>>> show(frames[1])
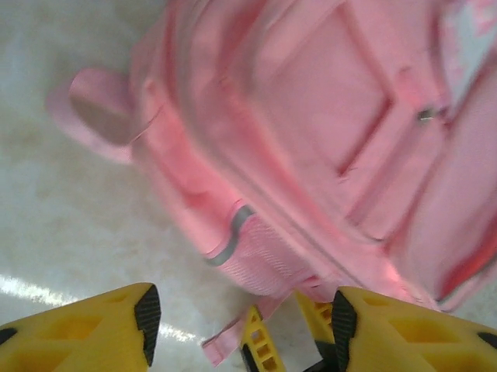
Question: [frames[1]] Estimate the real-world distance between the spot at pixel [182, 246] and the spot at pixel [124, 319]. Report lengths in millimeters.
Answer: 195

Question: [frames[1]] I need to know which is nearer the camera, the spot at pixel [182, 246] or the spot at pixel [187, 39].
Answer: spot at pixel [187, 39]

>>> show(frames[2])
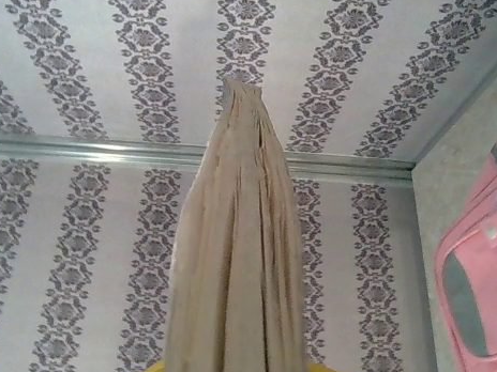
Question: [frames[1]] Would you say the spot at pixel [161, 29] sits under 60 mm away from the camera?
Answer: Nope.

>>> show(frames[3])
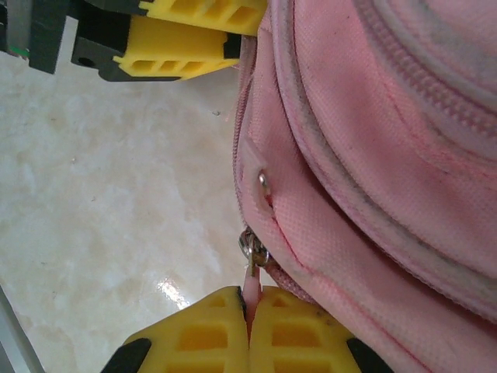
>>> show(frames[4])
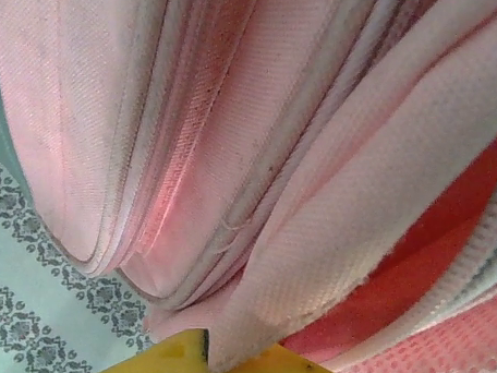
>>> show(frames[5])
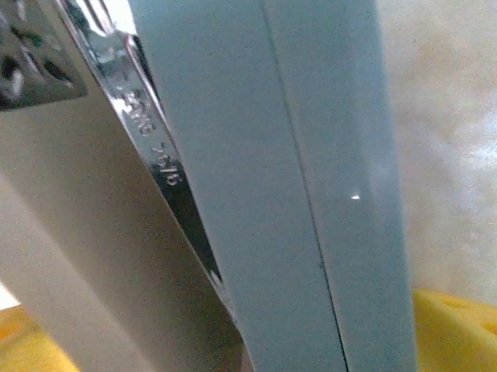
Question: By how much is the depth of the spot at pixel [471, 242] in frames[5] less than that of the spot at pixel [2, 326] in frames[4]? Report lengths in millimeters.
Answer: 578

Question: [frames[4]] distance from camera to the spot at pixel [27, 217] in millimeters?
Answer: 731

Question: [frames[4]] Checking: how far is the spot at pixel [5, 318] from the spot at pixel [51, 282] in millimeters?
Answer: 92

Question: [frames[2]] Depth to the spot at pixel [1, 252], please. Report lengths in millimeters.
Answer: 712

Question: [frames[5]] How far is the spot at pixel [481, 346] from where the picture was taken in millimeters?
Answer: 62

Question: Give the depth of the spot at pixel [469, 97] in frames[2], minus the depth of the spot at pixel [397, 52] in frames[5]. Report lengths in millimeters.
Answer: 568

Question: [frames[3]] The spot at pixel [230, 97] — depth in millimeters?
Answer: 188

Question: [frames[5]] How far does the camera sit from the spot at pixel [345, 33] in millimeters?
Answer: 37

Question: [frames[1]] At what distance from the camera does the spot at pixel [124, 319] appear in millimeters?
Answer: 70

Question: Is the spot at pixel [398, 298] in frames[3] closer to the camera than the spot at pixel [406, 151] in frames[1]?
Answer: Yep.

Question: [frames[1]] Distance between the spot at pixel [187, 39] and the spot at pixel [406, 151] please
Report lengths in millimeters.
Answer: 157

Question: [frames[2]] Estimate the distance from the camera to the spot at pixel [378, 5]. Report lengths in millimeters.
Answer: 523

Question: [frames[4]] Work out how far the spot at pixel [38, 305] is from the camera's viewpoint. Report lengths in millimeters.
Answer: 692

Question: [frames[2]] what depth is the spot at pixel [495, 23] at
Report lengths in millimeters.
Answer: 536

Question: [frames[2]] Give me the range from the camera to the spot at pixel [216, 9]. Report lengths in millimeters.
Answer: 538

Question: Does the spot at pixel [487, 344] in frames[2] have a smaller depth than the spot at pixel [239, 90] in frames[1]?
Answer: Nope.

